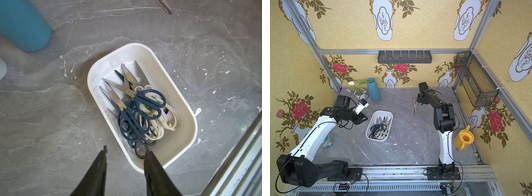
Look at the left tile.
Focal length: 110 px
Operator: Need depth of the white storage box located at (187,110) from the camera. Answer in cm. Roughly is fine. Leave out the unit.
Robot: 24
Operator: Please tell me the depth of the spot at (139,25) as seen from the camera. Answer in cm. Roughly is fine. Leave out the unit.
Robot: 33
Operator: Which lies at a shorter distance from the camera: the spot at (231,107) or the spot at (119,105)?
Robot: spot at (119,105)
